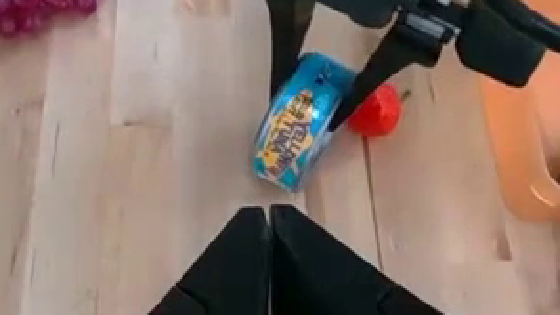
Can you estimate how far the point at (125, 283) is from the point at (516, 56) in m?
0.252 m.
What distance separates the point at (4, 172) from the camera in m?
0.395 m.
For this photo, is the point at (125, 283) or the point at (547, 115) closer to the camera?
The point at (125, 283).
